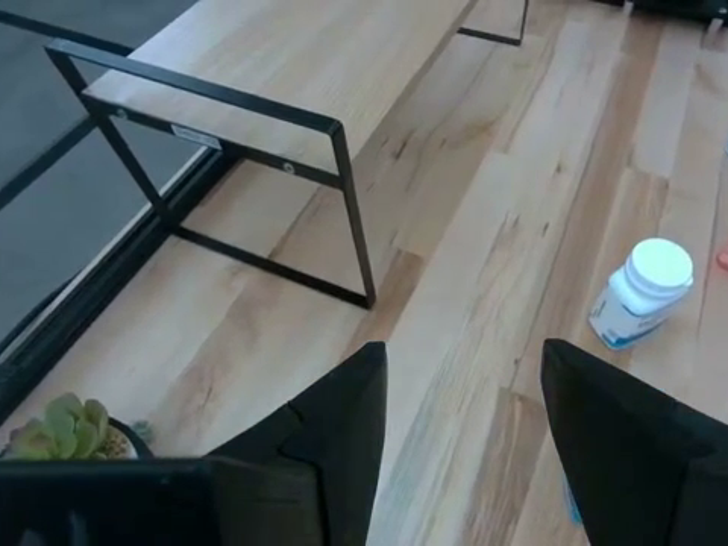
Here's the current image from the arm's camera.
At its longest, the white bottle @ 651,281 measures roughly nine centimetres.
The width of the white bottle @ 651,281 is five centimetres.
